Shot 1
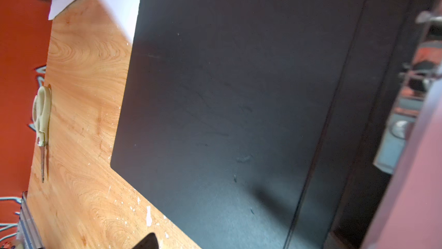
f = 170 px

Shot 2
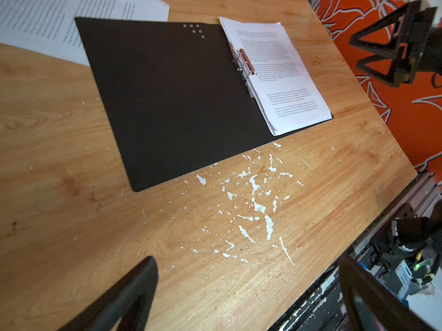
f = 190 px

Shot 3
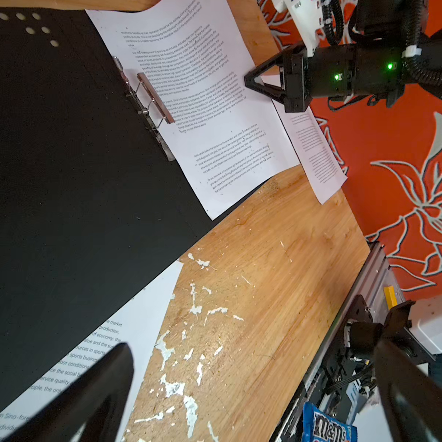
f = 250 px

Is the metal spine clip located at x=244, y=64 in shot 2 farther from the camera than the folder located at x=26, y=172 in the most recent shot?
Yes.
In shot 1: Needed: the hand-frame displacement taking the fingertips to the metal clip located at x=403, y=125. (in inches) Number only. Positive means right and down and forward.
(3.1, -2.2, 0.6)
